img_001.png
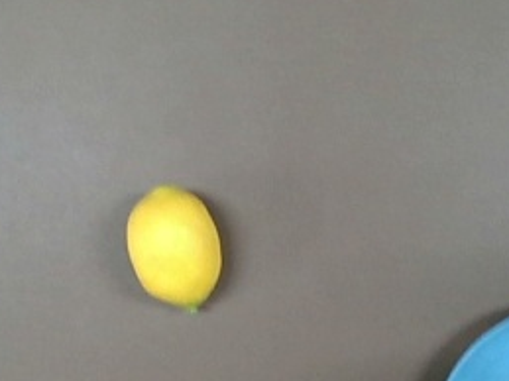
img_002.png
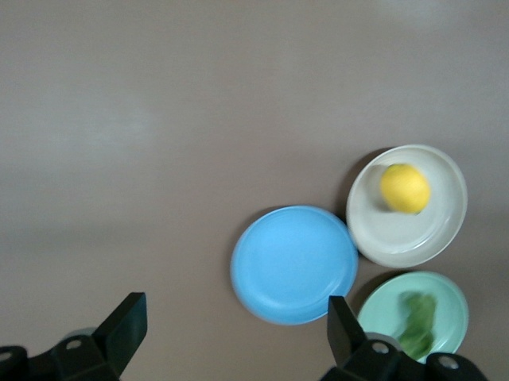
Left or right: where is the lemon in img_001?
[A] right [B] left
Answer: B
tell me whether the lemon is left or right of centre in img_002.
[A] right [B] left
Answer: A
